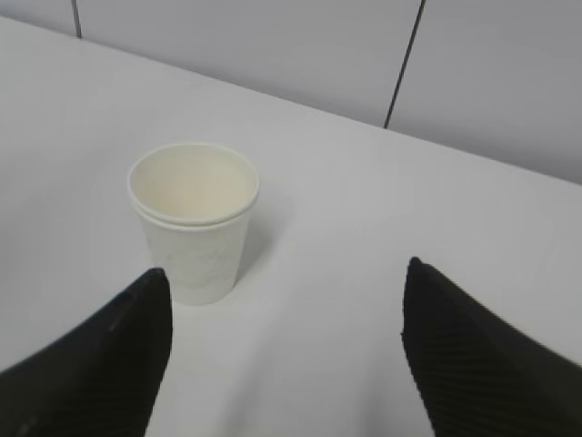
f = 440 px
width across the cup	67 mm.
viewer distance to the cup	288 mm.
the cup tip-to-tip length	100 mm.
